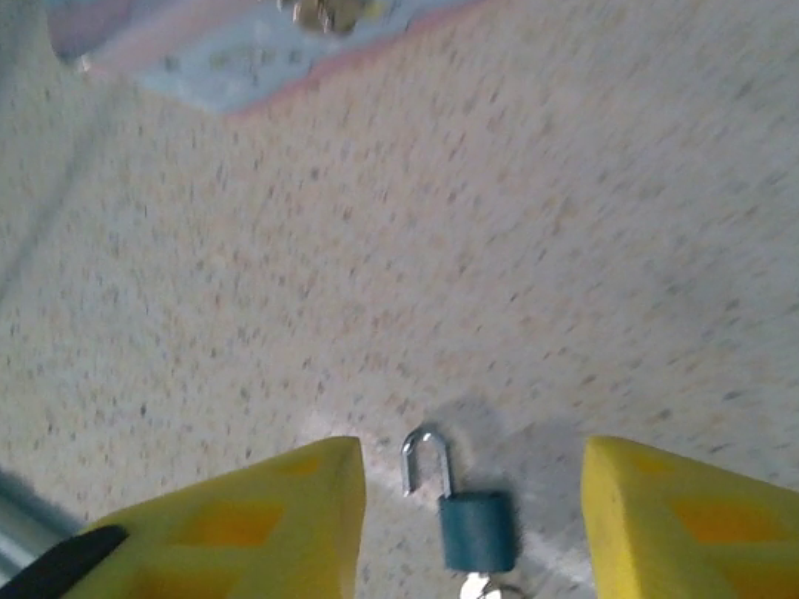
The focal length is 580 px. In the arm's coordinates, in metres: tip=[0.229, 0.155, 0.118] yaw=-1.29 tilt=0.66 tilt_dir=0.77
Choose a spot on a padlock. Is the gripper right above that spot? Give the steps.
Padlock: at (475, 528)
Going straight down, the gripper lands at: (581, 385)
Gap right in the image ≈ -0.035 m
Gap up in the image ≈ -0.048 m
Image right, in the arm's axes = (cos(yaw), sin(yaw)) = (cos(-1.29), sin(-1.29)) = (0.277, -0.961)
Image up, in the arm's axes = (-sin(yaw), cos(yaw)) = (0.961, 0.277)
Move = gap right × image right + gap up × image up = -0.035 × (0.277, -0.961) + (-0.048) × (0.961, 0.277) = (-0.056, 0.020) m
Goal = tip + move = (0.229, 0.155) + (-0.056, 0.020) = (0.173, 0.175) m
Length of the move = √((-0.056)² + 0.020²) = 0.059 m
Lined up (within 0.02 m)? 0.059 ≥ 0.02, so no
